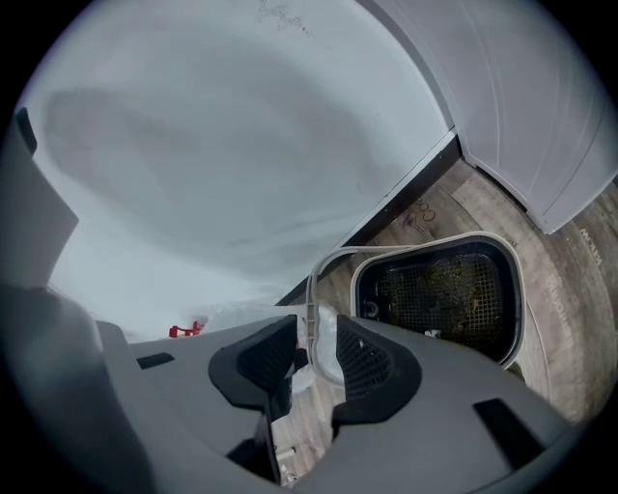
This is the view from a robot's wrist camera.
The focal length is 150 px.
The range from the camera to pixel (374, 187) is 31.0 cm.
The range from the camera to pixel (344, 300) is 52.2 cm.
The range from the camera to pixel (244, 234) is 33.6 cm.
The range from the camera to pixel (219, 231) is 30.6 cm.
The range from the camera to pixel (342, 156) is 24.0 cm.
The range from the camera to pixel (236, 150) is 19.2 cm.
